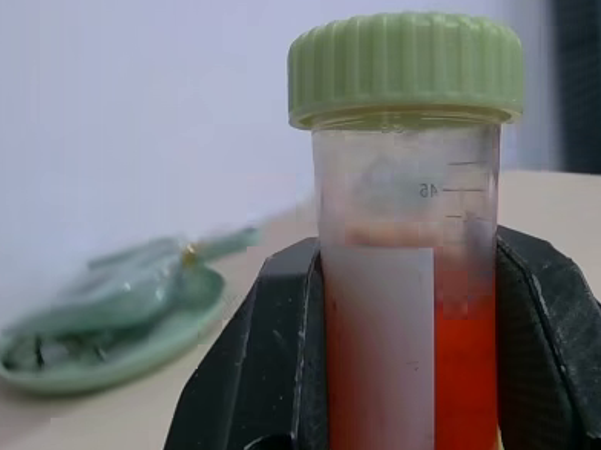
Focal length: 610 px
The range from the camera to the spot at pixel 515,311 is 75 mm.
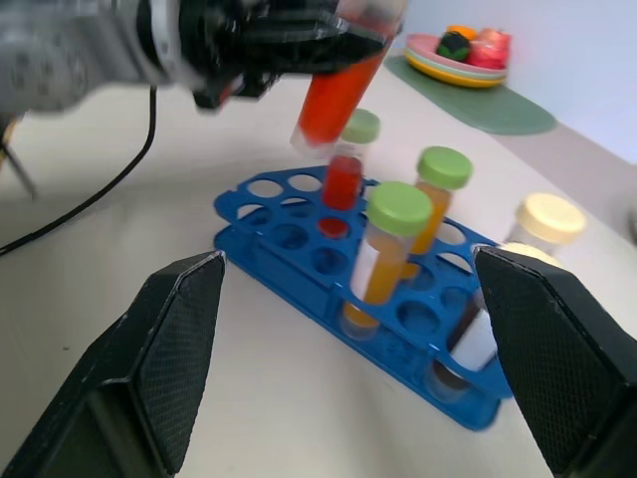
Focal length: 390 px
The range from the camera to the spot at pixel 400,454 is 225 mm.
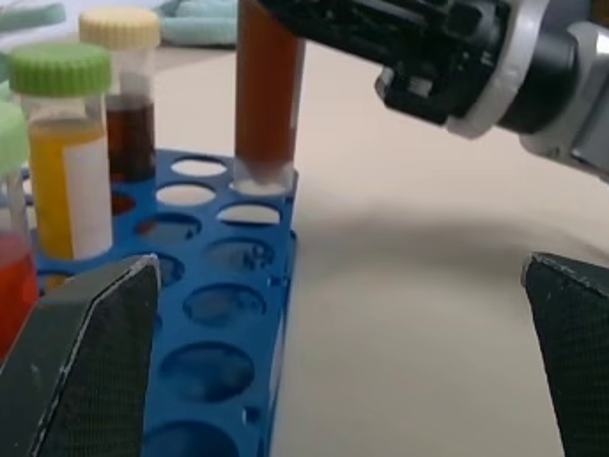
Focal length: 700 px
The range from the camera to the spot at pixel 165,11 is 774 mm.
